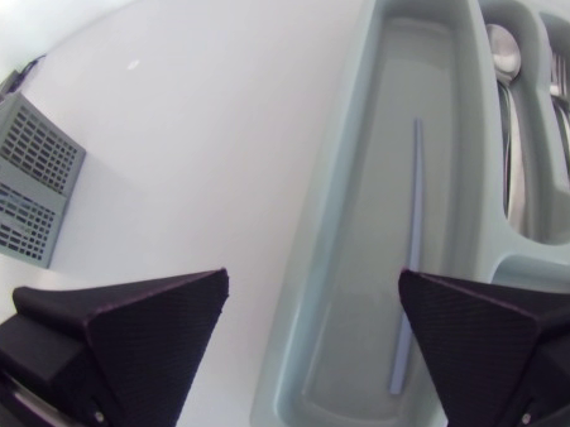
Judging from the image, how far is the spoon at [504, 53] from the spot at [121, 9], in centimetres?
72.9 cm
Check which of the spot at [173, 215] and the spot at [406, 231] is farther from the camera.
the spot at [173, 215]
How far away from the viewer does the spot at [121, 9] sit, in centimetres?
46.1 cm
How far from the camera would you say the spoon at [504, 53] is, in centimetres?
16.0 cm
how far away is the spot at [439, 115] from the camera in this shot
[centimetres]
17.7 cm
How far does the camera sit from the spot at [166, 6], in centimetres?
37.0 cm
